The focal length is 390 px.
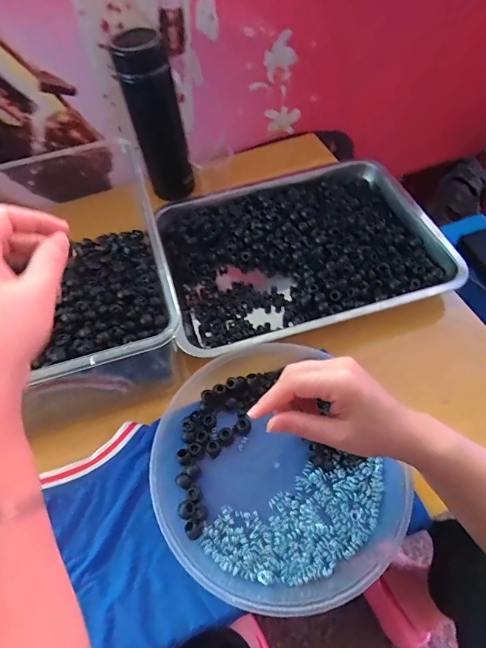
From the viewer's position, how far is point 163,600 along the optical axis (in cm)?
32.9

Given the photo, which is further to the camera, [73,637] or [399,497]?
[399,497]

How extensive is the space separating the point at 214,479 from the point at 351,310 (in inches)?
9.11

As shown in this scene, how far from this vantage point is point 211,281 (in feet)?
1.71

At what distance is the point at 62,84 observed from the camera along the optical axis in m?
0.54

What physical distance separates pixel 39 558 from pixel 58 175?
59.1 cm

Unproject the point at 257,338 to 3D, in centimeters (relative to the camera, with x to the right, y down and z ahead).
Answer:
(1.6, 1.6, 42.6)

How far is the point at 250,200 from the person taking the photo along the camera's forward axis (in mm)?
588

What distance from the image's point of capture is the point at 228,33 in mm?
607

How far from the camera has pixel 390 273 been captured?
490mm

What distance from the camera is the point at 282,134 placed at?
751 millimetres

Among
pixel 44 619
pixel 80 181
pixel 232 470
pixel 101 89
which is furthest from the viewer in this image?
pixel 80 181

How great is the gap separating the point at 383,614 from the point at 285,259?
0.67 metres

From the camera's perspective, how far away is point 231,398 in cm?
41.4

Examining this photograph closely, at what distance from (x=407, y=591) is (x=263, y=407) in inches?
25.55

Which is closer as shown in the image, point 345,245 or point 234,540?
point 234,540

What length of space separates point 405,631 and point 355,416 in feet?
2.21

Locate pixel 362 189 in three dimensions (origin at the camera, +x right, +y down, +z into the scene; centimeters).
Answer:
(18.8, -21.1, 61.1)

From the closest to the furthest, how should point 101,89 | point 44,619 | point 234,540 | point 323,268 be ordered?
point 44,619, point 234,540, point 323,268, point 101,89

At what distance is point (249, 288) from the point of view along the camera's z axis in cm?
50.8

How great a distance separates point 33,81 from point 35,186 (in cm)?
15.2

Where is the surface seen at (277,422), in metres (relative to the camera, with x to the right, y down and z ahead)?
(0.026, 0.074, 0.292)

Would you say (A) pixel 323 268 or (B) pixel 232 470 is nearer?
(B) pixel 232 470
